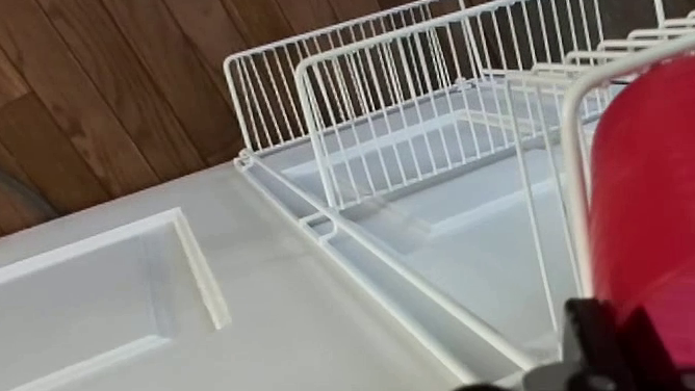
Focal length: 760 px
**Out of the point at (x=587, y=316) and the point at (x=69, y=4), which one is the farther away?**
the point at (x=69, y=4)

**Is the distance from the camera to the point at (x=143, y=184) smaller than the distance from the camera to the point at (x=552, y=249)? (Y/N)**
N

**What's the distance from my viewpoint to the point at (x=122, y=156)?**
38.4 inches

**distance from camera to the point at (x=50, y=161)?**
37.6 inches

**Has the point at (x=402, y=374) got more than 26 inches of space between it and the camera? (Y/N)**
N

